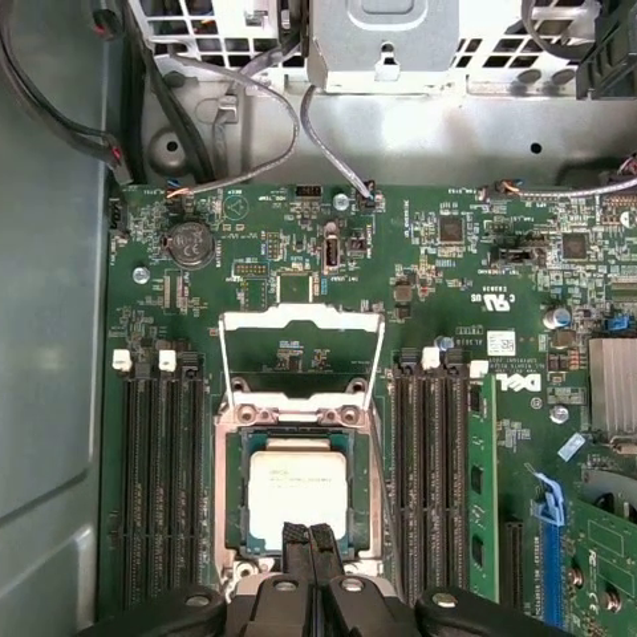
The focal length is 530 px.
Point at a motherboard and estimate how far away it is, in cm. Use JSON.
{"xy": [447, 374], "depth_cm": 23.2}
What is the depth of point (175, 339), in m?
0.246
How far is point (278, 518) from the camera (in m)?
0.231
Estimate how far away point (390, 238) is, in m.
0.248
